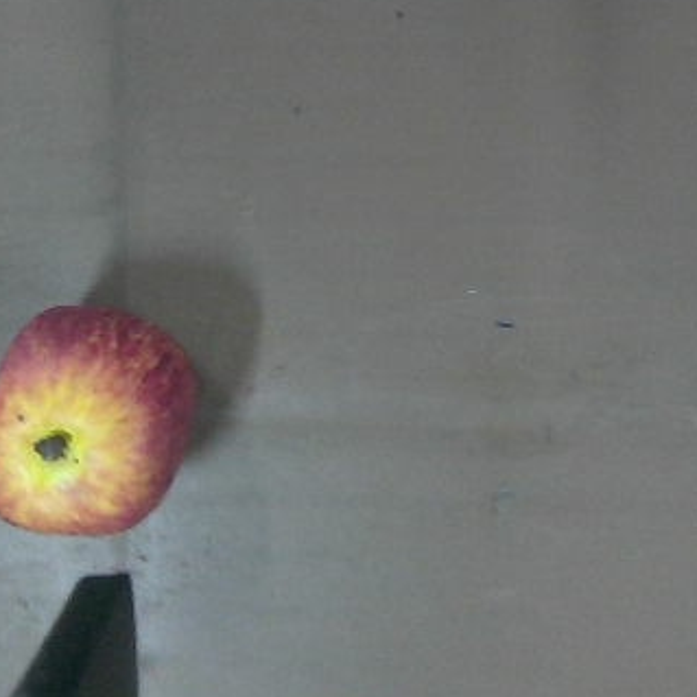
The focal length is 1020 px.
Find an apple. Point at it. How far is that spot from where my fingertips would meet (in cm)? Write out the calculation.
Where the fingertips would meet: at (438, 597), depth: about 16.0 cm
Apple: at (84, 438), depth: about 29.3 cm
Ahead = object depth - fingertip depth = 29.3 - 16.0 = 13.3 cm
Right of the fingertips: about -9.2 cm
Down from the fingertips: about 0.2 cm
Distance = sqrt(ahead^2 + right^2 + down^2) = sqrt(13.3^2 + (-9.2)^2 + 0.2^2) = 16.2 cm
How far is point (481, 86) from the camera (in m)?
0.345
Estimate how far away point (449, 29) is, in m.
0.344
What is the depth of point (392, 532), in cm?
35.4
